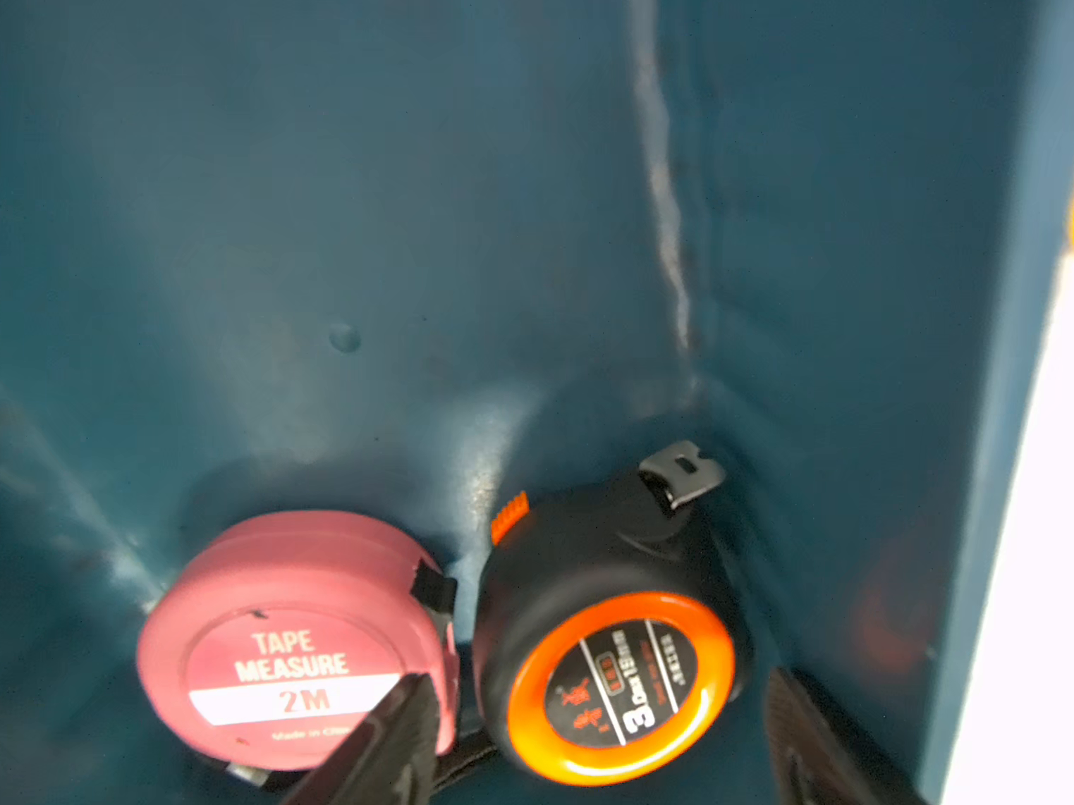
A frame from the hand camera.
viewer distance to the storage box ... 8.2 centimetres
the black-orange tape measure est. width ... 4.9 centimetres
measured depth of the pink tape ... 9.0 centimetres
